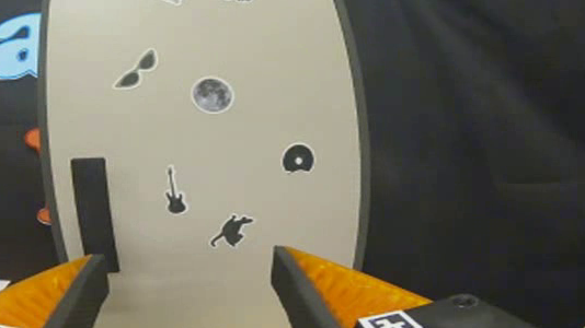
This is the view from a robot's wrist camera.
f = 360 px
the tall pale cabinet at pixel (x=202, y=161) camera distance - 363 millimetres
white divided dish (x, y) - Not in view
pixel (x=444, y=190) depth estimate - 1248 millimetres
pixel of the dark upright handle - (x=94, y=212)
